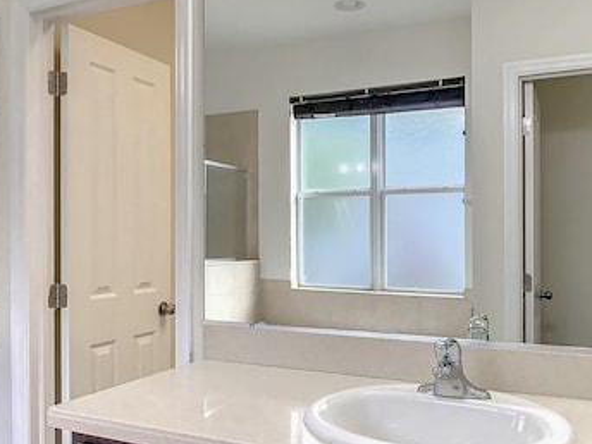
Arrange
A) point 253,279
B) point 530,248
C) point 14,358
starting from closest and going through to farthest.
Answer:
point 530,248 < point 253,279 < point 14,358

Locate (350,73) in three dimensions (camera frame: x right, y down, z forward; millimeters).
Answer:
(143, -395, 1640)

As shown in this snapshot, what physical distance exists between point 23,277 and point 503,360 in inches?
61.0

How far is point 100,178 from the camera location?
231 centimetres

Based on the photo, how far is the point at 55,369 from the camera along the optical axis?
2174 mm

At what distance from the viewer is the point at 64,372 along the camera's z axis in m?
2.17

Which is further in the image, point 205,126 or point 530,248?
point 205,126

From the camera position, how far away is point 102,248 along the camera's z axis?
2303 mm

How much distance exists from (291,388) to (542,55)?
966mm

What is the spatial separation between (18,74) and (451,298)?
161 centimetres

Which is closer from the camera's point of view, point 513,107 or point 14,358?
point 513,107

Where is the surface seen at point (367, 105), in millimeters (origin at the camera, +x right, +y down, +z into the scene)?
(186, -304, 1616)

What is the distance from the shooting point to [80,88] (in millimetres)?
2213

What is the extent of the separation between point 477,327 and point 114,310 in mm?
1454

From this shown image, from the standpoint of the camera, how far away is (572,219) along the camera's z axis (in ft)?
4.64

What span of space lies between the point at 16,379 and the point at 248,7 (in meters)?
1.46

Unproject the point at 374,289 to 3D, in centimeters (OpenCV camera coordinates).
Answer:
(20, 18, 158)

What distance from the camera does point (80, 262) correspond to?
2194 millimetres

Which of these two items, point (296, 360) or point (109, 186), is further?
point (109, 186)

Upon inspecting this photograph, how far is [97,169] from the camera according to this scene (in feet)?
7.53

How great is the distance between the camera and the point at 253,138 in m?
1.75

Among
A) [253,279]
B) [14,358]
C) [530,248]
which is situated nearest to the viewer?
[530,248]

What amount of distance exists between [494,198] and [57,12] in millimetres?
1557
